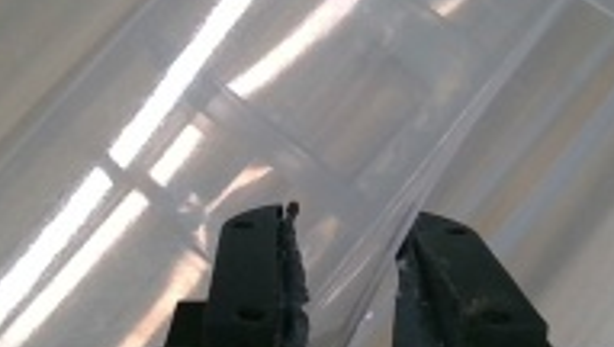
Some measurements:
the spot at column 413, row 11 distance to camera: 30.4 cm
the spot at column 268, row 239 distance from viewpoint: 10.3 cm
the spot at column 69, row 236 depth (from camera): 27.7 cm
camera-to-spot at column 567, row 91 distance: 29.1 cm
measured depth of the spot at column 265, row 4: 30.9 cm
estimated depth of the spot at column 110, row 1: 31.3 cm
camera-to-spot at column 46, row 255 distance: 27.4 cm
